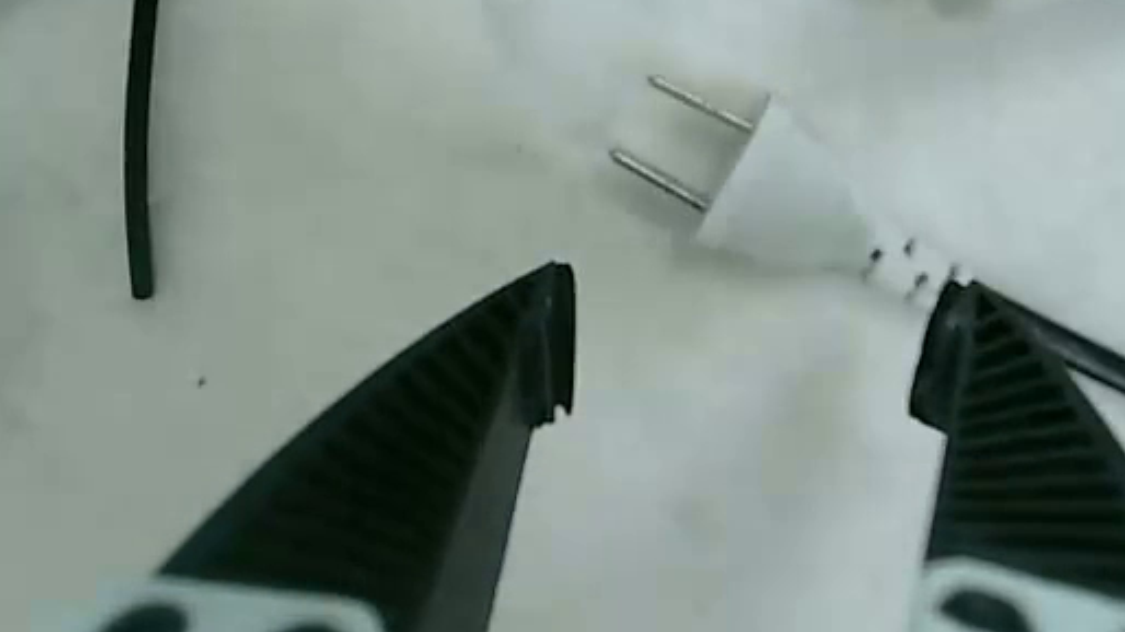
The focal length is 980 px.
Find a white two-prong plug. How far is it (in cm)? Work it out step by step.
Pixel: (784, 211)
Edge pixels: (733, 252), (828, 152)
Size in the image = √((828 − 733)² + (252 − 152)²) = 138 px
True size ≈ 2.1 cm
Distance = focal length × true size / size in the image = 980 × 2.1 / 138 = 14.9 cm
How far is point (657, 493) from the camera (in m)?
0.160
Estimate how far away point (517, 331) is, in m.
0.116
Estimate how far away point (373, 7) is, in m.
0.148
